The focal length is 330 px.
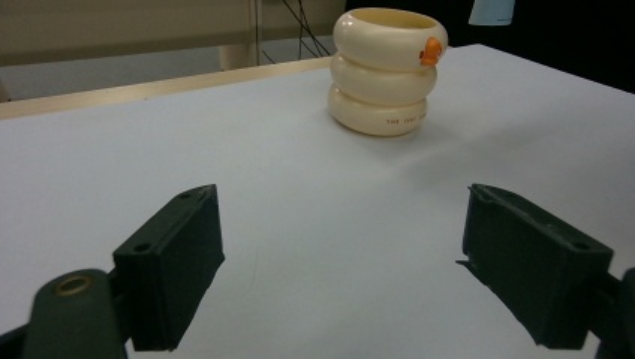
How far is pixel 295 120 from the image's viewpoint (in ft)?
1.134

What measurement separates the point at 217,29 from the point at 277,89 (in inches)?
55.38

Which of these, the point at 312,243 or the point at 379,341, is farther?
the point at 312,243

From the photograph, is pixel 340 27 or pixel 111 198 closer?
pixel 111 198

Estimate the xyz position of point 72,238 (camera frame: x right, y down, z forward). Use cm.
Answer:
(-15.2, 3.7, 20.0)

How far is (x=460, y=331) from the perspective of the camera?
175 millimetres

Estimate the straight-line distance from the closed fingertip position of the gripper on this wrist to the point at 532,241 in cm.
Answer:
5.7

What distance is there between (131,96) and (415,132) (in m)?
0.334

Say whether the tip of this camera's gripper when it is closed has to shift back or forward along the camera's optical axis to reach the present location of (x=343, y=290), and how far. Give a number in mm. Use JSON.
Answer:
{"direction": "forward", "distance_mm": 76}

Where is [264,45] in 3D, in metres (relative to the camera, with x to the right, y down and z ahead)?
(-0.282, -0.712, 1.718)

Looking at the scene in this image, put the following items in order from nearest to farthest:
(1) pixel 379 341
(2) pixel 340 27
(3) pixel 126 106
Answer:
(1) pixel 379 341, (2) pixel 340 27, (3) pixel 126 106

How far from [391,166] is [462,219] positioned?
0.076m

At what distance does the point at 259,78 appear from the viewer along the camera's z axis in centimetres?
46.0

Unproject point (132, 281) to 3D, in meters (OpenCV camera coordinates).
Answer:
(-0.037, 0.021, 0.065)

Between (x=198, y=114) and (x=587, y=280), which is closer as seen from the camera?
(x=587, y=280)

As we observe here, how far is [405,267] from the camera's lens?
207mm

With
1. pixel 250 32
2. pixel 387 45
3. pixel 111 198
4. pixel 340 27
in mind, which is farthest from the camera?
pixel 250 32

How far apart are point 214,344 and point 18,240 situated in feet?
0.470

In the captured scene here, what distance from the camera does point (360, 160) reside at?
296 mm

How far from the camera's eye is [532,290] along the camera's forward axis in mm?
73

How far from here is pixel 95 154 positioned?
26.9cm

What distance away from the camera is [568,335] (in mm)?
69

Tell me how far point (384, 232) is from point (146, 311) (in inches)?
7.15

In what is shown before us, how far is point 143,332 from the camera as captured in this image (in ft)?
0.226

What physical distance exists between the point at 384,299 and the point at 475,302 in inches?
2.16

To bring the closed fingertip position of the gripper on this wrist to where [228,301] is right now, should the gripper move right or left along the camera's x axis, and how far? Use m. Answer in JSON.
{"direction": "left", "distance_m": 0.058}

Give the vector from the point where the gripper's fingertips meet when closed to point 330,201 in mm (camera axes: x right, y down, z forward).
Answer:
(0, 9, 137)
